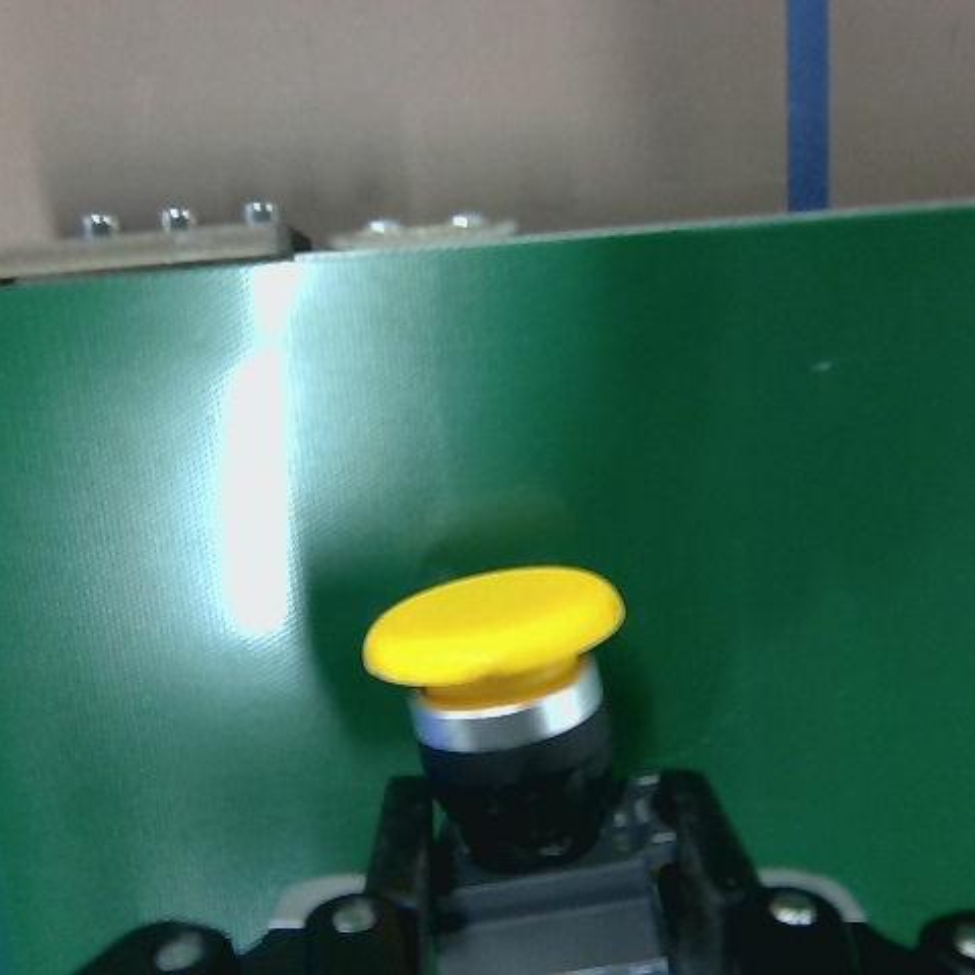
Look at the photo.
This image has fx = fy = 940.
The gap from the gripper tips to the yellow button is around 41 millimetres.
